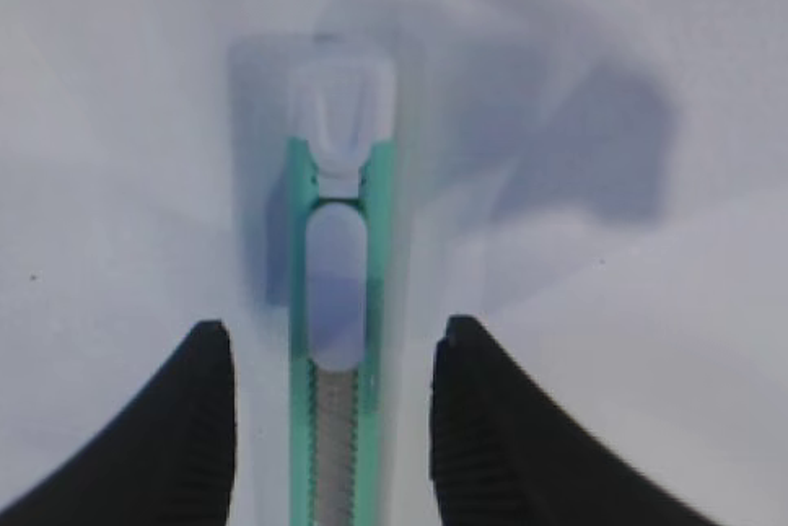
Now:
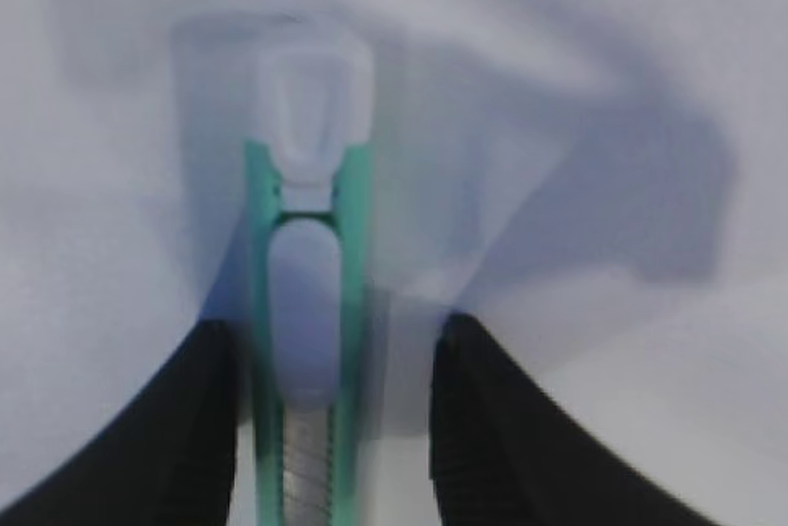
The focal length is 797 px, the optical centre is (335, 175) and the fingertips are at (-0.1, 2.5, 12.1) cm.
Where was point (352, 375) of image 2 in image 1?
[375, 343]
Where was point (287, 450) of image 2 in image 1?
[317, 410]
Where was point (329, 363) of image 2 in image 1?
[356, 329]
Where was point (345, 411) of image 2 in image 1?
[368, 370]
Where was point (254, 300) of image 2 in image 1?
[292, 273]
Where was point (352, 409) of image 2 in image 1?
[374, 367]
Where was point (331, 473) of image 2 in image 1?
[355, 433]
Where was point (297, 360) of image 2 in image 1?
[328, 325]
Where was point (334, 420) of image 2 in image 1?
[358, 381]
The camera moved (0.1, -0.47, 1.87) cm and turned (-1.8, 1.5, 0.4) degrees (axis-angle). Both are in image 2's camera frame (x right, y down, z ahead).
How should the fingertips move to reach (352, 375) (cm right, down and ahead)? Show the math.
Same point in image 1: (375, 343)
Lens distortion: small
With the camera's turn undone = (375, 343) rotated by (1.8, -1.5, -0.4) degrees = (355, 317)
Parallax in y = 317 - 375 = -58 px
Pixels from centre = 317 - 175 = 142 px
Depth = (focal length × move down - pixels from centre × move ahead) / parallax = (797 × (-0.47) - 142 × 1.87) / (-58) = (-374.59 - 265.54) / (-58) = -640.13 / (-58) = 11.0 cm
Right of the camera = (x - centre x) × depth / focal length = (352 - 335) × 11.0 / 797 = 0.2 cm
Down from the camera = (y - centre y) × depth / focal length = (375 - 175) × 11.0 / 797 = 2.8 cm
From the fingertips = (right, down, depth) - fingertips = (0.2, 2.8, 11.0) - (-0.1, 2.5, 12.1) = (0.3, 0.3, -1.1) cm
Is that point where the fingertips would close? yes
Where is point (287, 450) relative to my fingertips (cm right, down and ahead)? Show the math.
Same point in image 1: (317, 410)
Lens distortion: small
With the camera's turn undone = (317, 410) rotated by (1.8, -1.5, -0.4) degrees = (298, 383)
Parallax in y = 383 - 450 = -67 px
Pixels from centre = 383 - 175 = 208 px
Depth = (focal length × move down - pixels from centre × move ahead) / parallax = (797 × (-0.47) - 208 × 1.87) / (-67) = (-374.59 - 388.96) / (-67) = -763.55 / (-67) = 11.4 cm
Right of the camera = (x - centre x) × depth / focal length = (287 - 335) × 11.4 / 797 = -0.7 cm
Down from the camera = (y - centre y) × depth / focal length = (450 - 175) × 11.4 / 797 = 3.9 cm
From the fingertips = (right, down, depth) - fingertips = (-0.7, 3.9, 11.4) - (-0.1, 2.5, 12.1) = (-0.6, 1.4, -0.7) cm
Is that point where the fingertips would close? yes
